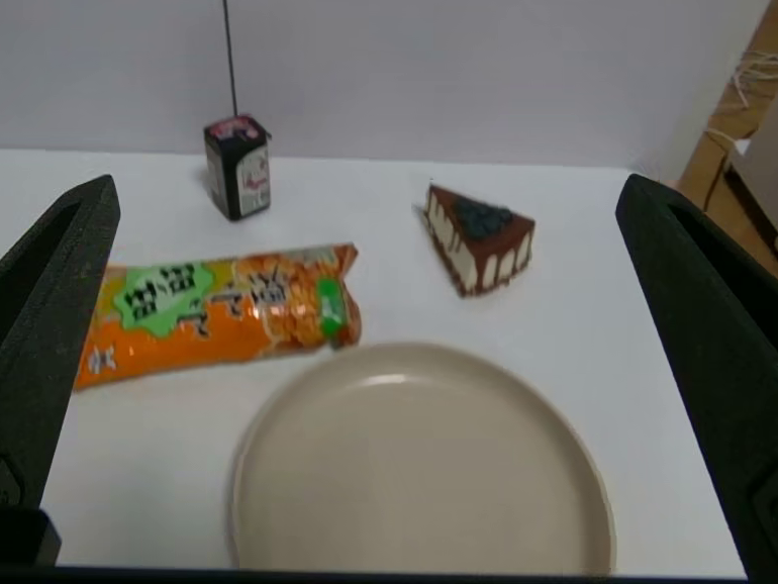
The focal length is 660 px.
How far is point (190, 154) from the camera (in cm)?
65.1
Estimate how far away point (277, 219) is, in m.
0.581
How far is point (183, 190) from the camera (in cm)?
61.1
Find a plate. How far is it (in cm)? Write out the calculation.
Location: (413, 471)
Endpoints: (238, 455), (590, 460)
Apparent size = √((590 - 238)² + (460 - 455)²) = 352 px
Physical size ≈ 20.5 cm
Distance = focal length · physical size / apparent size = 660 · 20.5 / 352 = 38.4 cm
